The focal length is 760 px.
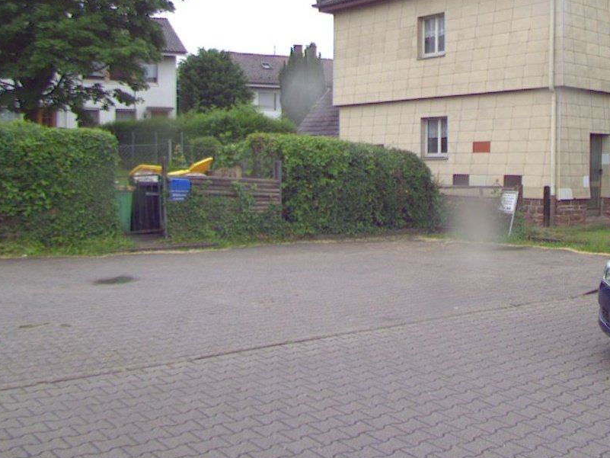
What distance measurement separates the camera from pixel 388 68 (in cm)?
2109

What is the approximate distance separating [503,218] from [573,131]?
2.69m

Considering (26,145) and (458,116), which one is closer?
(26,145)

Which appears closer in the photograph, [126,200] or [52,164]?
[52,164]

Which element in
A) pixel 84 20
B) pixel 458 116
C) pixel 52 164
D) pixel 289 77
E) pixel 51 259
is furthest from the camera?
pixel 289 77

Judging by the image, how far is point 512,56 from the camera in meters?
17.7

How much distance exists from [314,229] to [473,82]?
607 cm

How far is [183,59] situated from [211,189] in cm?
4064

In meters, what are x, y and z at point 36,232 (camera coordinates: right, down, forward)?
(-4.26, 0.04, 12.57)

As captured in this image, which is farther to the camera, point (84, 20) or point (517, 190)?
point (84, 20)

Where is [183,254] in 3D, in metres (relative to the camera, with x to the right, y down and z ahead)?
(-1.98, 0.39, 12.68)

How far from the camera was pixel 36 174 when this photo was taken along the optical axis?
12.6 meters

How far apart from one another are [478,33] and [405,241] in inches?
239

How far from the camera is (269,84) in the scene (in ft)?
187

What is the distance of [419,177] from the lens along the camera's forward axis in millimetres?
17875

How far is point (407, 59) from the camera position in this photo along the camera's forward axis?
20463 mm

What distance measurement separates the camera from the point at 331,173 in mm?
16668

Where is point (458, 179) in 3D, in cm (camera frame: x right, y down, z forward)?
(401, -124, 1944)

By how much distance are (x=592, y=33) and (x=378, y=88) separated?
20.7ft

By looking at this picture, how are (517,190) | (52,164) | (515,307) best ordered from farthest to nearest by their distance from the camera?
(517,190) > (52,164) > (515,307)

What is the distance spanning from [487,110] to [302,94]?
1914cm

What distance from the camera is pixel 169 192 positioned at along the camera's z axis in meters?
13.9

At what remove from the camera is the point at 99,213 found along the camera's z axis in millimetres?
13127
